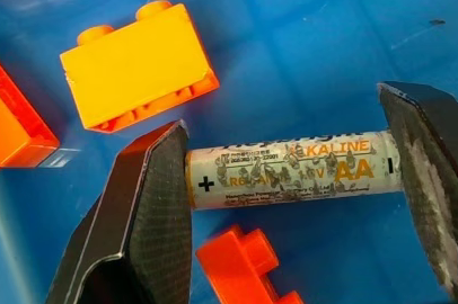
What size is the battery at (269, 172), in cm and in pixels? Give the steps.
Physical size ≈ 4.6 cm
Endpoints: (187, 180), (399, 160)
Size in the image = √((399 − 187)² + (180 − 160)²) = 213 px
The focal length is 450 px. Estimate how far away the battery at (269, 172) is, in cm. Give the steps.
Depth = focal length × physical size / size in the image = 450 × 4.6 / 213 = 9.7 cm
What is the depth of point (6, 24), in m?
0.119
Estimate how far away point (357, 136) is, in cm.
9.9
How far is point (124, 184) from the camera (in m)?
0.077
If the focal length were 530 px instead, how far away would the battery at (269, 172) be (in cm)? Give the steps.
Depth = focal length × physical size / size in the image = 530 × 4.6 / 213 = 11.4 cm
